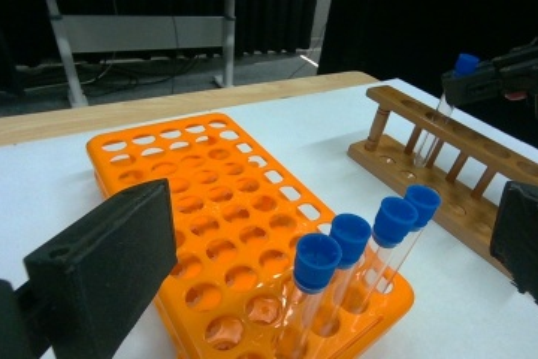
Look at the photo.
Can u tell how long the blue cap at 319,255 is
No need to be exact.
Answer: It measures roughly 2 cm.
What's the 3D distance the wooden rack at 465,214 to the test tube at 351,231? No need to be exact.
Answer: approx 23 cm
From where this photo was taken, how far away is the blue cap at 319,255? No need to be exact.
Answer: 12 cm, roughly.
